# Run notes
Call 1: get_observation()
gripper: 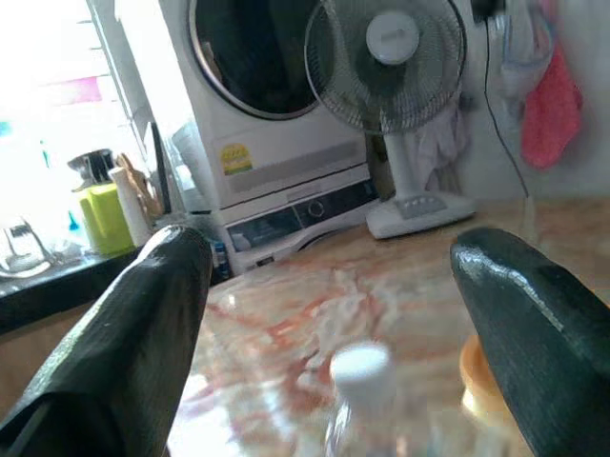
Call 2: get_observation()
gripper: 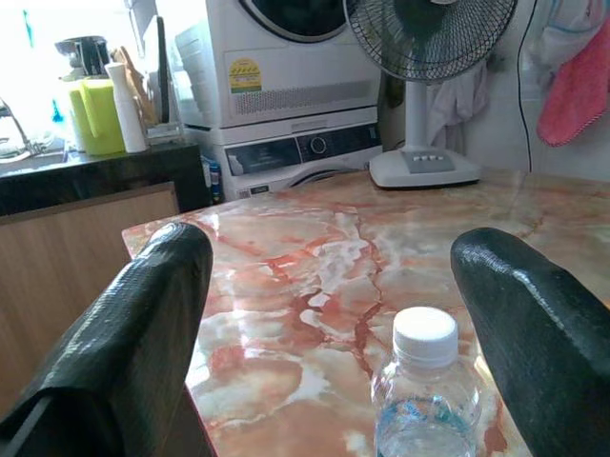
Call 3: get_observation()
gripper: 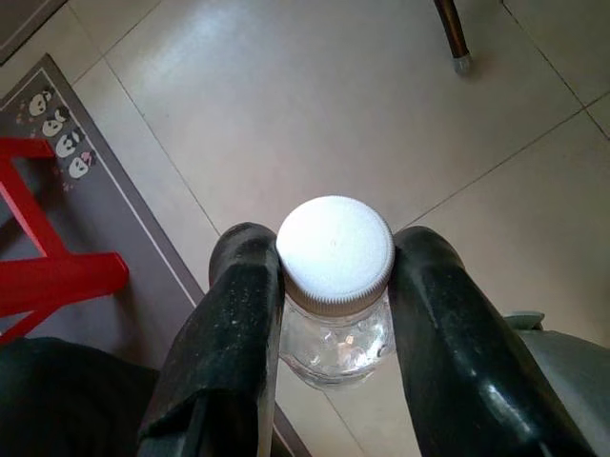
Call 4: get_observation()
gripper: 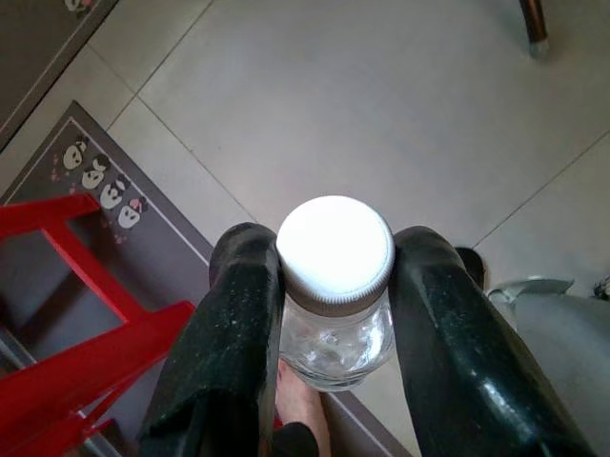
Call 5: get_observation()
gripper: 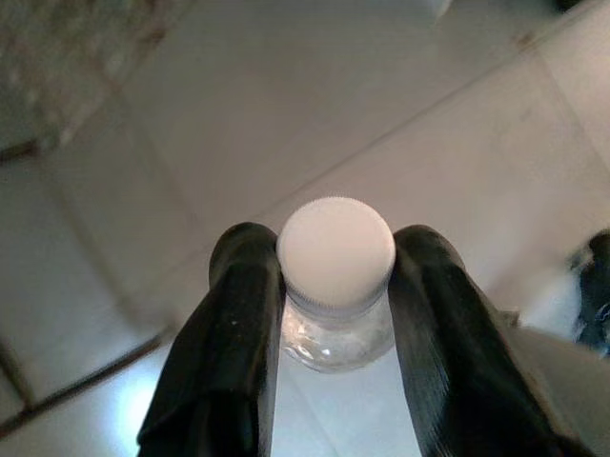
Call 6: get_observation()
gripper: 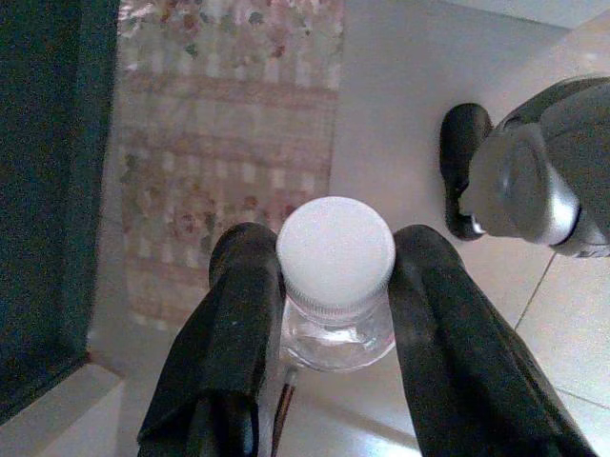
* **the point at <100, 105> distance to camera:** 0.66 meters.
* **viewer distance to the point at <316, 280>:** 0.09 meters.
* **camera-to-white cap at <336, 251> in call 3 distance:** 0.09 meters.
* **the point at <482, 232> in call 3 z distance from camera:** 0.59 meters.
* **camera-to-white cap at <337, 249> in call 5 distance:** 0.09 meters.
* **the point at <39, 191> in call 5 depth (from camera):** 0.78 meters.
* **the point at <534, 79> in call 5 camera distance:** 0.52 meters.
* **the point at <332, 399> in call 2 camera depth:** 0.32 meters.
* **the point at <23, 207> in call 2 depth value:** 0.95 meters.
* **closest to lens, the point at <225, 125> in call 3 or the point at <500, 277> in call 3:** The point at <500, 277> in call 3.
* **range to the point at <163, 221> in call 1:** 1.23 meters.
